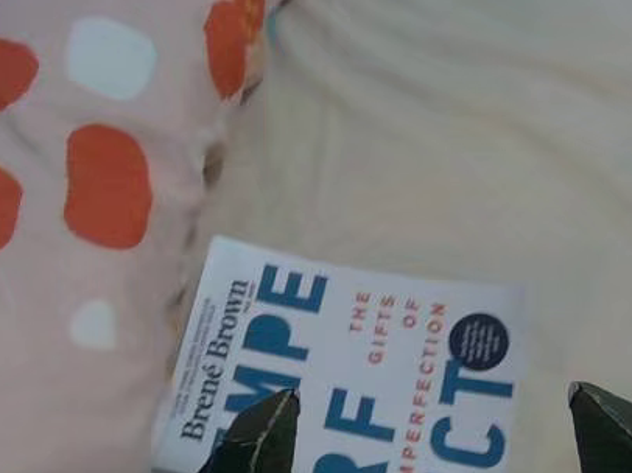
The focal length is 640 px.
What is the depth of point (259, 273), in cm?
37.2
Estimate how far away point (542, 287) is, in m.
0.403
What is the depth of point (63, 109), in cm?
32.2
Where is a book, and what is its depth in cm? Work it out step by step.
Position in the image: (403, 367)
Edges: (178, 360), (512, 416)
Apparent span = sqrt((512 - 178)^2 + (416 - 360)^2) = 339 px
Actual span: about 18.6 cm
Depth = focal length * actual span / apparent span = 640 * 18.6 / 339 = 35.1 cm
